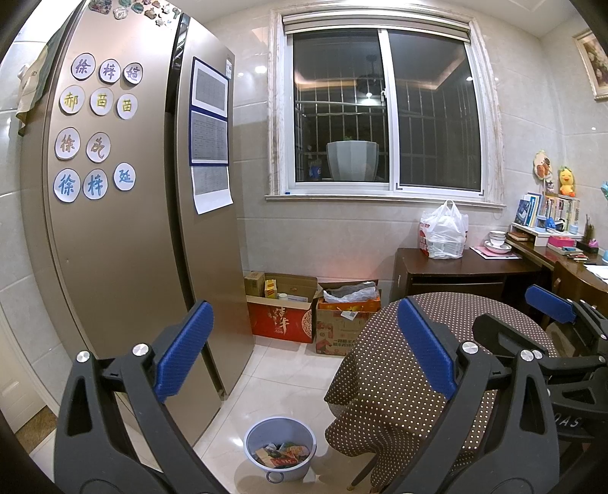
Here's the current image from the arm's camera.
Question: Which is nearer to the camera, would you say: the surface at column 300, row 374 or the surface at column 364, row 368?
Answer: surface at column 364, row 368

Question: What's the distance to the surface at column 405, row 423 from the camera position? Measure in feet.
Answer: 0.8

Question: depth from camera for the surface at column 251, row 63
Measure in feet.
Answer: 4.2

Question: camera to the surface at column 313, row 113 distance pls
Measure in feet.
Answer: 4.8

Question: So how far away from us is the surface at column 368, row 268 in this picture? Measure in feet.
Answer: 4.8

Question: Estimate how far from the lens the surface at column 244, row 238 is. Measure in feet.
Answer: 5.3

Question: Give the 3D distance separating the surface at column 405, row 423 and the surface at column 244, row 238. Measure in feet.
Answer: 4.9

